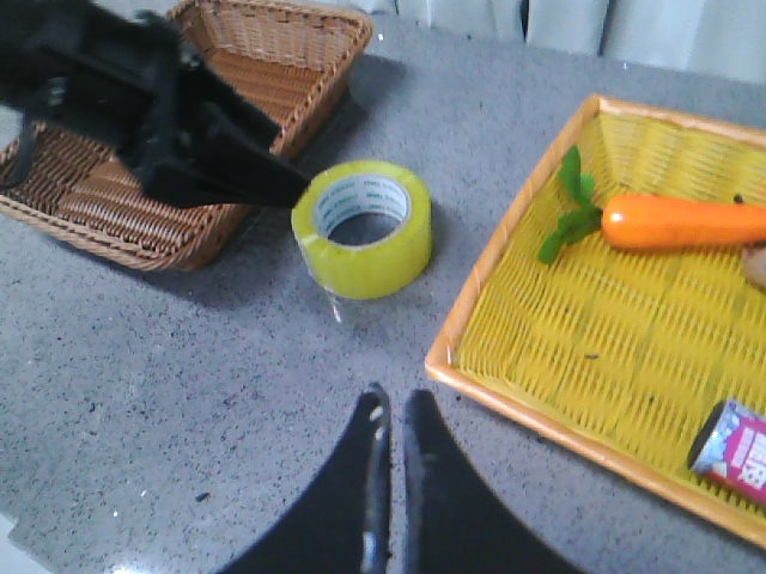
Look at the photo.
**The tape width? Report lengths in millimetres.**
106

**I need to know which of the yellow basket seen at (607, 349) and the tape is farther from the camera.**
tape

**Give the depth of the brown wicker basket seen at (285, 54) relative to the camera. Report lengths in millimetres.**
645

